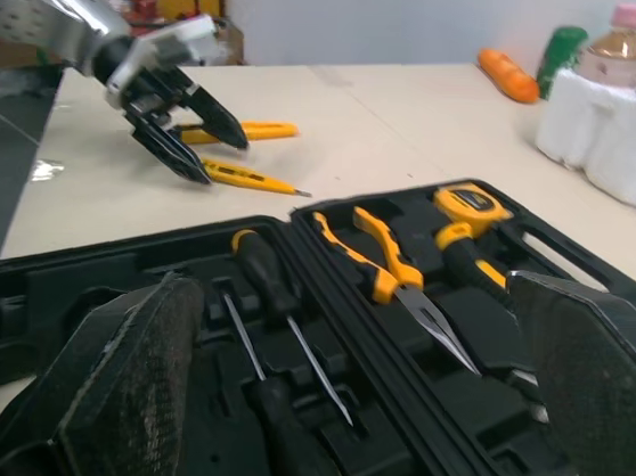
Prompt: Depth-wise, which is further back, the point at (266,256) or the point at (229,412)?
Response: the point at (266,256)

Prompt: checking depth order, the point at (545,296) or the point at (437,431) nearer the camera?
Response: the point at (545,296)

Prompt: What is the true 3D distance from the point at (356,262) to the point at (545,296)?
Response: 20.2 cm

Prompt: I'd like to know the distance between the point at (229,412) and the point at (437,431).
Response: 9.2 cm

